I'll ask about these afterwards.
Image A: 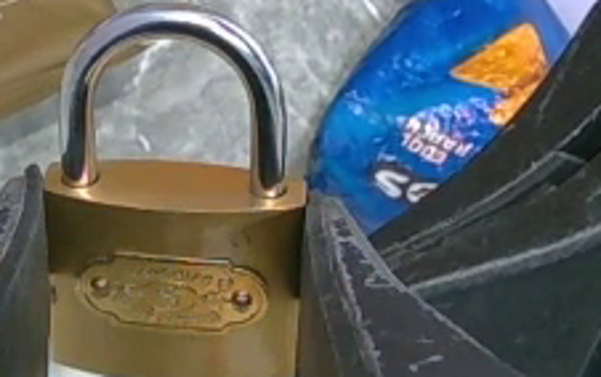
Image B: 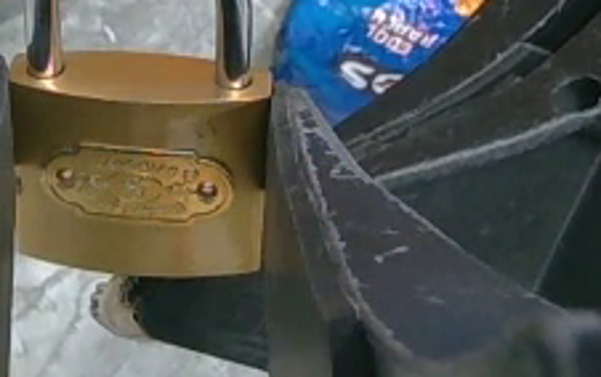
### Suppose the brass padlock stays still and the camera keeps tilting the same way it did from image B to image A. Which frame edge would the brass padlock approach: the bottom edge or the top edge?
the bottom edge

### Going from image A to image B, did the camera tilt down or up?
down

